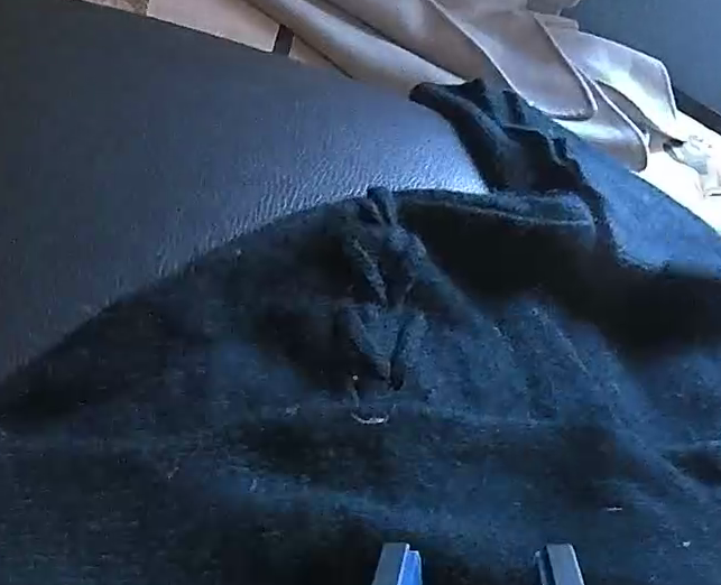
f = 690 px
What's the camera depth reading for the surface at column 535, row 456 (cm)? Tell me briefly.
I'd estimate 16.8 cm.

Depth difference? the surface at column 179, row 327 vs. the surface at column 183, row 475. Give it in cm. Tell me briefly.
2.6 cm farther.

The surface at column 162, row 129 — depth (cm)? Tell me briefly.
Depth: 22.0 cm.

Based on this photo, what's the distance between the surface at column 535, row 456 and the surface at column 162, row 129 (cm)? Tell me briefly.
Straight line: 15.6 cm.

